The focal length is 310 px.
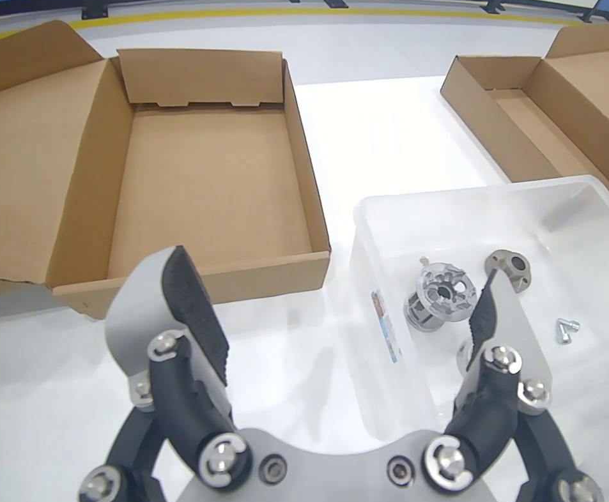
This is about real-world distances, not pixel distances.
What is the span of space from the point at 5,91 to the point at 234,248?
35.7 centimetres

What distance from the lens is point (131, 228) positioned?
33.5 centimetres

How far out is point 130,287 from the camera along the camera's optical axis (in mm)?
92

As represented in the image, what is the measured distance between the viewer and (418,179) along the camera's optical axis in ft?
1.344

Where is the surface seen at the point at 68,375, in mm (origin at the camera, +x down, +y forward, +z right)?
(109, 263, -208)

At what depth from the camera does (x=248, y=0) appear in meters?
1.538

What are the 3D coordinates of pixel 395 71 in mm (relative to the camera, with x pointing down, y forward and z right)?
(-821, 1380, 418)

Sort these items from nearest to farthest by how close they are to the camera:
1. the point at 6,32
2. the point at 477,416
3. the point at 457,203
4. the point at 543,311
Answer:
1. the point at 477,416
2. the point at 457,203
3. the point at 543,311
4. the point at 6,32

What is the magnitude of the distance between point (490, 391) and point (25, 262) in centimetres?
31.9

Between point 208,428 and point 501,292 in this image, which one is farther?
point 501,292

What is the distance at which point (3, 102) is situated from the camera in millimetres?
355

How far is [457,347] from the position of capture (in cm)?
29.9

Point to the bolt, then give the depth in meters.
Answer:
[567,331], 0.319 meters

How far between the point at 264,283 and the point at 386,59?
1.535 m

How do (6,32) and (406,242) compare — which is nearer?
(406,242)

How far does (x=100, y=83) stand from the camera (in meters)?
0.351

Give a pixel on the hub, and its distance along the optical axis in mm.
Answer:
(439,298), 268 mm

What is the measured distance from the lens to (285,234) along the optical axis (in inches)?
13.66

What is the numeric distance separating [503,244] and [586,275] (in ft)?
0.316
